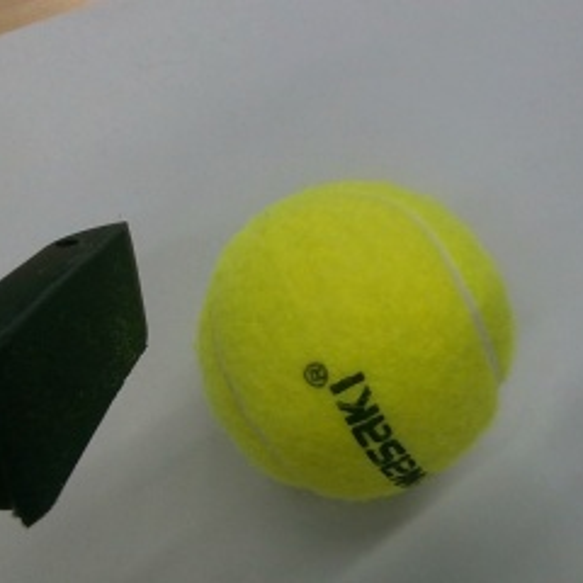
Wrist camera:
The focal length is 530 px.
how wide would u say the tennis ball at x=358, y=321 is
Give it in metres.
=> 0.057 metres
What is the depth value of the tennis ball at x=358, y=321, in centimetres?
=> 8.5 centimetres
